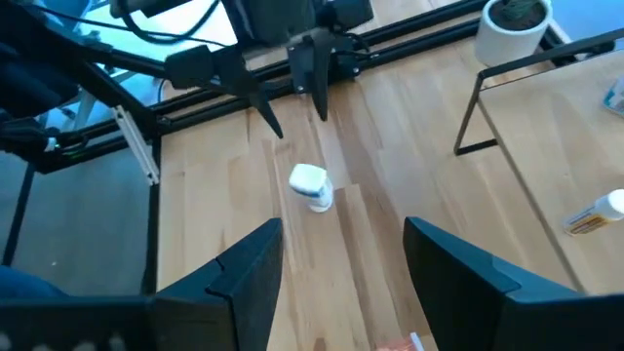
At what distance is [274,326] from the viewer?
445 millimetres

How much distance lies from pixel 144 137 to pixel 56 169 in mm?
231

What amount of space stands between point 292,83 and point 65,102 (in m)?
1.403

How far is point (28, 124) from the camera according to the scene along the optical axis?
1.968 ft

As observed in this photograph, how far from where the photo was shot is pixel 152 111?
0.607 metres

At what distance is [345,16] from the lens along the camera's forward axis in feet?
0.959

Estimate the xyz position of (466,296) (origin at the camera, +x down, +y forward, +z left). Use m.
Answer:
(0.027, 0.070, -0.033)

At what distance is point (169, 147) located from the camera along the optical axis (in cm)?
62.6

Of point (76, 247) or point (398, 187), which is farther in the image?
point (76, 247)

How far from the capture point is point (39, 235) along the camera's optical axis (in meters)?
1.624

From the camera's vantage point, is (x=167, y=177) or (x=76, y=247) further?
(x=76, y=247)

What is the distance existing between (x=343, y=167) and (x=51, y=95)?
1508 mm

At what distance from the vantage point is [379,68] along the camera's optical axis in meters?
0.591

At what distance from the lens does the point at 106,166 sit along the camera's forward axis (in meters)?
1.654

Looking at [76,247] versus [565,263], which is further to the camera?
[76,247]

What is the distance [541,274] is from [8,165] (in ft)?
8.766

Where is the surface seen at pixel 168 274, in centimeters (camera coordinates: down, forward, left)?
(16.1, 51.3, 24.6)
